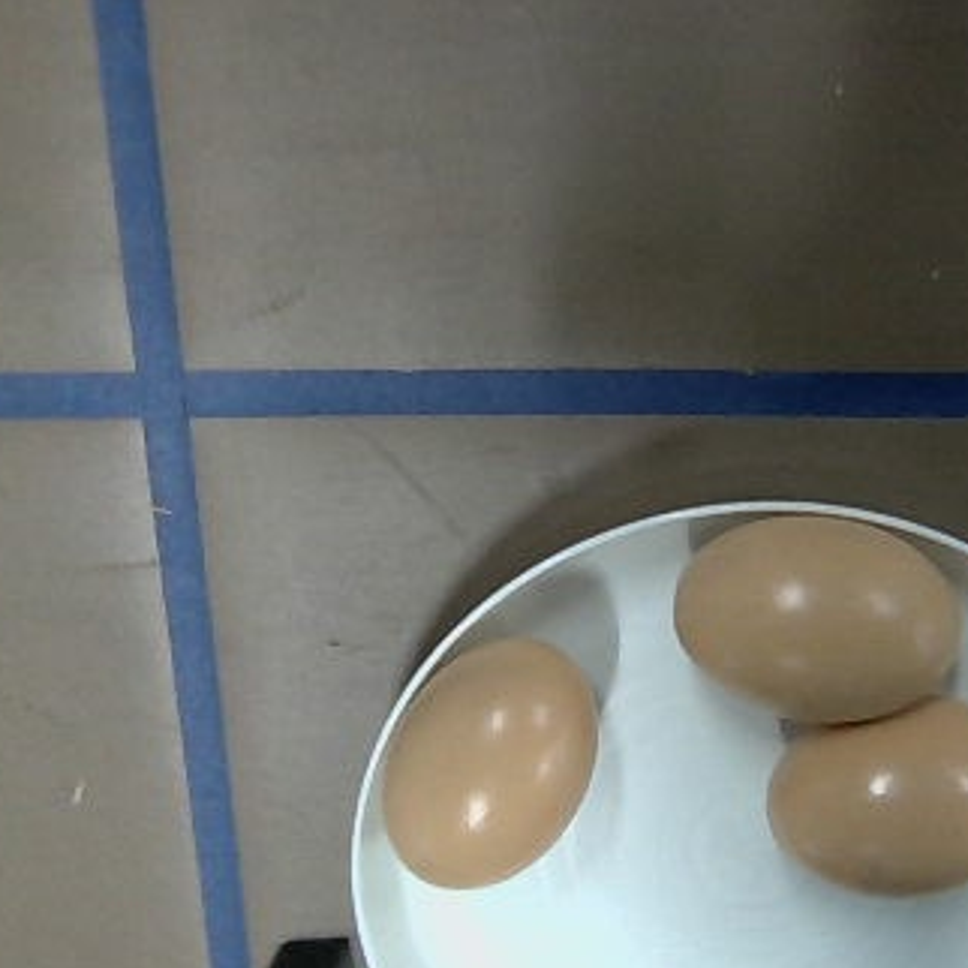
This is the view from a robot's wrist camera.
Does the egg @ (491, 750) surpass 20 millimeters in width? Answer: Yes.
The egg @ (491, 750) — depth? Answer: 285 millimeters, roughly.
